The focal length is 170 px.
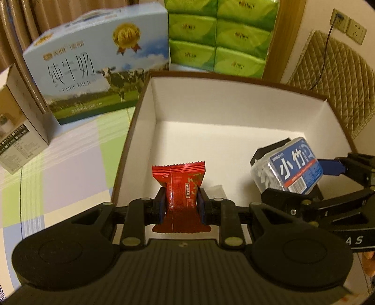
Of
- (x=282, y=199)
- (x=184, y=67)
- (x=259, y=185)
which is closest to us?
(x=282, y=199)

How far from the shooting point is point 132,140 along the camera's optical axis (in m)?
0.191

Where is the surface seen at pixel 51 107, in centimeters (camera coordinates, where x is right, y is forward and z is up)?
(-28.1, 28.7, 9.0)

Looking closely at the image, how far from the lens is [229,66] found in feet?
1.354

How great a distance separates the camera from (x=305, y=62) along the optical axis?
562mm

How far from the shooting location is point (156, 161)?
11.56 inches

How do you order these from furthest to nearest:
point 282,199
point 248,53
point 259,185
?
point 248,53 → point 259,185 → point 282,199

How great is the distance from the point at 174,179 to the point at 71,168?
24.4 cm

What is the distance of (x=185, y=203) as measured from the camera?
0.436 ft

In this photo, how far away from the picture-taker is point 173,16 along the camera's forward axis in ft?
1.121

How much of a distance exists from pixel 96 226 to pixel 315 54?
33.69 inches

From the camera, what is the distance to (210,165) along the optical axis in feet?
0.957

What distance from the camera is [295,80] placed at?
0.646 m

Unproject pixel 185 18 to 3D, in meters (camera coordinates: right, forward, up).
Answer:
(0.007, 0.336, 0.316)

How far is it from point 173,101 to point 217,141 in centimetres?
10.8

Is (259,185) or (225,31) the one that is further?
(225,31)

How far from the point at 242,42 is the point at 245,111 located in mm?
188

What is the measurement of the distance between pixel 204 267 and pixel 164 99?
11.05 inches

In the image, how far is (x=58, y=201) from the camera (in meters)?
0.243

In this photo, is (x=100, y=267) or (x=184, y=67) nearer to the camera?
(x=100, y=267)

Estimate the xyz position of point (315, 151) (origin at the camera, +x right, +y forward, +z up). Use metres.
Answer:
(0.281, 0.293, -0.003)

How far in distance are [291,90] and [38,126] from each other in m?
0.501

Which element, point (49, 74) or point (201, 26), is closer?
point (49, 74)
